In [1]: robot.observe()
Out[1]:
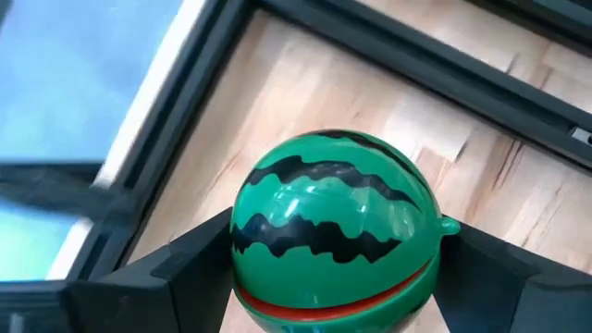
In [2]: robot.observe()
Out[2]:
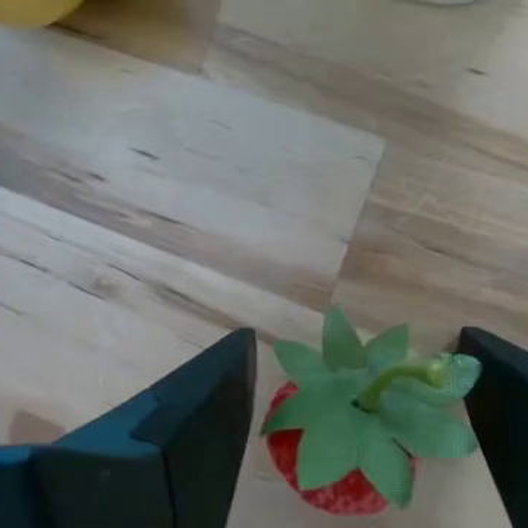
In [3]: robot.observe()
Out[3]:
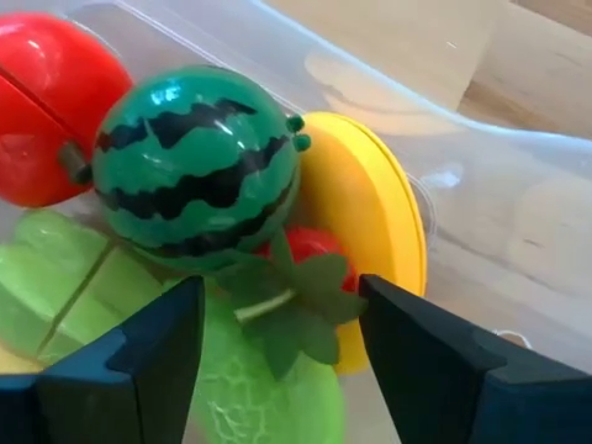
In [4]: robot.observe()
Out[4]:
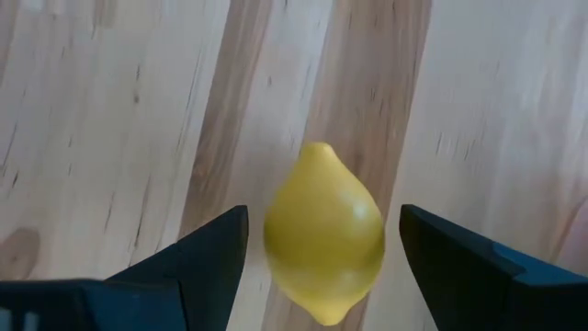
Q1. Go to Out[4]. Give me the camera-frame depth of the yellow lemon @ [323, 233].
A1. Looks like 9.0 centimetres.

